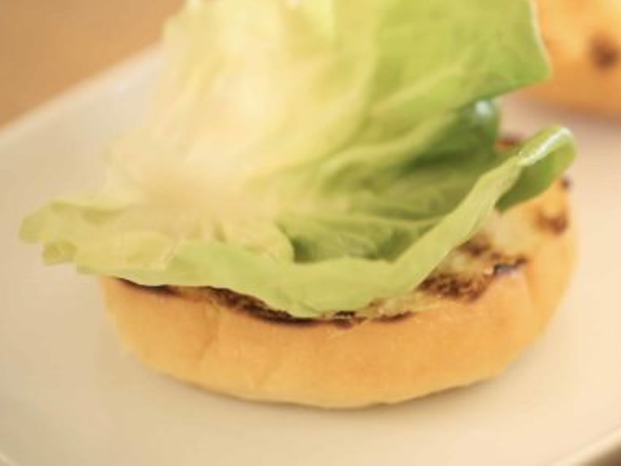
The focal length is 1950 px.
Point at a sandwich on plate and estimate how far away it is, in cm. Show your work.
Pixel: (330, 193)
Opposite edges: (51, 262), (561, 129)
Size in pixels = √((561 - 51)² + (262 - 129)²) = 527 px
True size ≈ 12.4 cm
Distance from the camera = focal length · true size / size in pixels = 1950 · 12.4 / 527 = 45.9 cm
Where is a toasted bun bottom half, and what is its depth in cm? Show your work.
Pixel: (357, 345)
Opposite edges: (144, 362), (562, 293)
Size in pixels = √((562 - 144)² + (362 - 293)²) = 424 px
True size ≈ 9.6 cm
Distance from the camera = focal length · true size / size in pixels = 1950 · 9.6 / 424 = 44.2 cm
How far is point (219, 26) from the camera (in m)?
0.478
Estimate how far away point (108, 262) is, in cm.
43.9
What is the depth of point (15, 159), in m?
0.522
